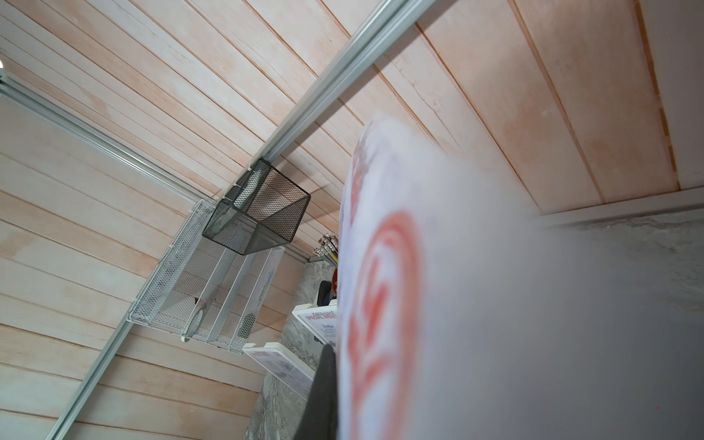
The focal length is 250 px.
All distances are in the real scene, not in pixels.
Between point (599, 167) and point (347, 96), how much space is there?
0.349m

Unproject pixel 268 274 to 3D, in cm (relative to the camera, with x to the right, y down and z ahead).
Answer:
(-23.4, 18.0, 82.6)

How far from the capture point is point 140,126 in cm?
61.9

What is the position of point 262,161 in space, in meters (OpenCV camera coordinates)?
(-0.147, -0.100, 0.479)

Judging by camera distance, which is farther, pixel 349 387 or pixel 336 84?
pixel 336 84

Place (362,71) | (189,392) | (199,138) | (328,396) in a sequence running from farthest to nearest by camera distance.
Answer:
(189,392) > (199,138) > (362,71) > (328,396)

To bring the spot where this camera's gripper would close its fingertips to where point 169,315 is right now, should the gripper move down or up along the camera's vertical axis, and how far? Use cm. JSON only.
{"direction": "down", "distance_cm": 21.6}

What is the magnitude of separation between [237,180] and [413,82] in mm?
446

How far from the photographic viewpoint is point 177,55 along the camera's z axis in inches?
16.18

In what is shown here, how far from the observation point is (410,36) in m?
0.279

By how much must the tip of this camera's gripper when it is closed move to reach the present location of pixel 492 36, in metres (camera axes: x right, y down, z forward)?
(0.160, -0.225, 0.159)

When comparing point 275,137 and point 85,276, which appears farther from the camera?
point 85,276

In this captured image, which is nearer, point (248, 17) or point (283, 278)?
point (248, 17)

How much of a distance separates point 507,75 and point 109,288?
3.169 ft

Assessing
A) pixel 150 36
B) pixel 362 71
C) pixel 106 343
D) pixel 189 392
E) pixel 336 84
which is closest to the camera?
pixel 362 71

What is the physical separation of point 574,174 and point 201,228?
0.858 metres

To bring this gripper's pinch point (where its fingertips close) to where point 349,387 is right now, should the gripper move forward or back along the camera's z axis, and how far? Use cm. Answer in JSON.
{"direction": "back", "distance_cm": 2.4}

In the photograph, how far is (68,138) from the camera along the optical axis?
2.222ft

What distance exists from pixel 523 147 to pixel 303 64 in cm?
32.7

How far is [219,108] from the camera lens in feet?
1.579

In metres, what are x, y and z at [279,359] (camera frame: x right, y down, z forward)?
(-0.106, 0.242, 0.449)

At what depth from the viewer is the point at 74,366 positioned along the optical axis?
0.612 metres

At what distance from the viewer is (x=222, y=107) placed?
0.477 metres

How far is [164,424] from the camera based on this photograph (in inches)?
27.01

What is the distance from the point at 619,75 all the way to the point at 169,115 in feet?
2.381

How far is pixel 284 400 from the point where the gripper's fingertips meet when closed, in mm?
750

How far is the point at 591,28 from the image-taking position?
22.5cm
